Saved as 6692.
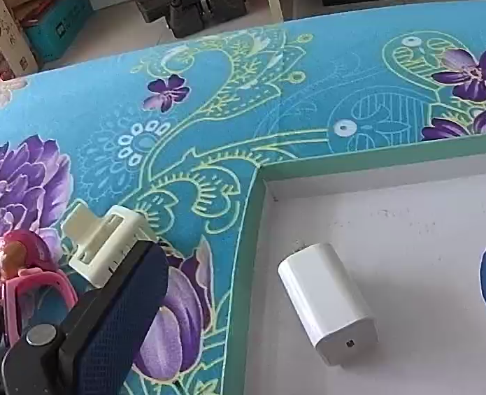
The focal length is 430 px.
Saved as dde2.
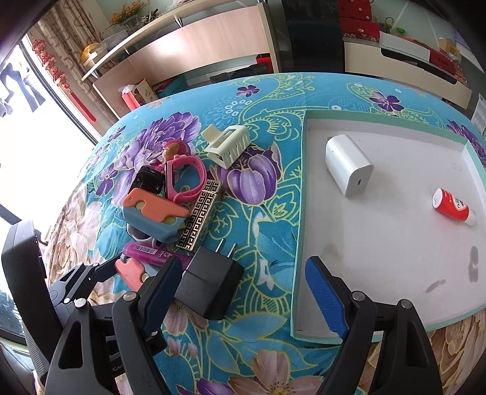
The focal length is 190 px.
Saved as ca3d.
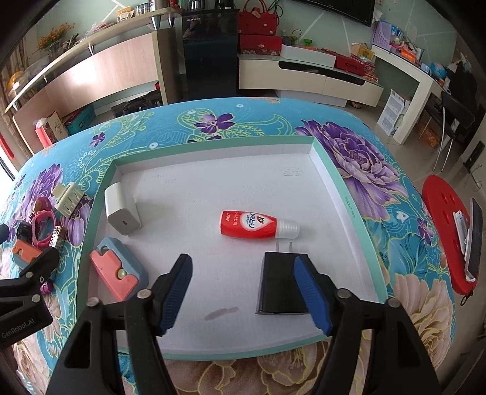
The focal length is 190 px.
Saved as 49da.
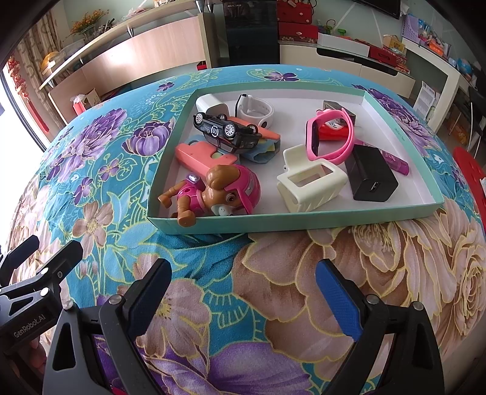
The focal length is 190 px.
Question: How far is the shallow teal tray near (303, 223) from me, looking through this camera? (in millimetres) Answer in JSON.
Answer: {"result_mm": 134}

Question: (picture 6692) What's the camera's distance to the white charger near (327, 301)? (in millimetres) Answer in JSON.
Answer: {"result_mm": 167}

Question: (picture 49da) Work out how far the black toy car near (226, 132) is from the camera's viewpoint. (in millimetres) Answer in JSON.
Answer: {"result_mm": 146}

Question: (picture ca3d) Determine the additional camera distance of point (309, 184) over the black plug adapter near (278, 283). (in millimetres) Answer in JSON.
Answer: {"result_mm": 91}

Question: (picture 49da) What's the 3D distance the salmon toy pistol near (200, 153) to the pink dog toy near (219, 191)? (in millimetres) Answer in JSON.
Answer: {"result_mm": 68}

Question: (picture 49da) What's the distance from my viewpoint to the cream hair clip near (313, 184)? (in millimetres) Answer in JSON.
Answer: {"result_mm": 130}

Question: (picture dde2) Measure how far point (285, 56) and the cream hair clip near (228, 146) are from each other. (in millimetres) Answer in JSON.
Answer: {"result_mm": 1326}

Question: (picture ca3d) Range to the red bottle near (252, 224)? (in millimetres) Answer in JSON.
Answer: {"result_mm": 169}

